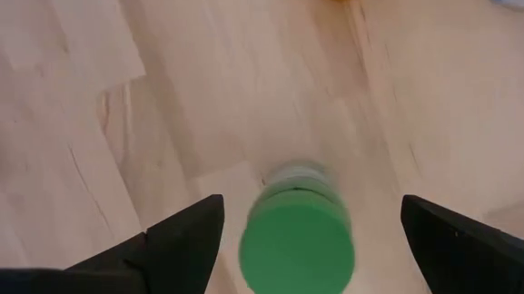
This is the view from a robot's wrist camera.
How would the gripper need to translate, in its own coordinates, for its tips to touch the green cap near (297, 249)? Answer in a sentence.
The fingertips will meet the green cap near (297, 249) after a gripper-frame move of 7 millimetres to the left, 12 millimetres down and 10 millimetres back.
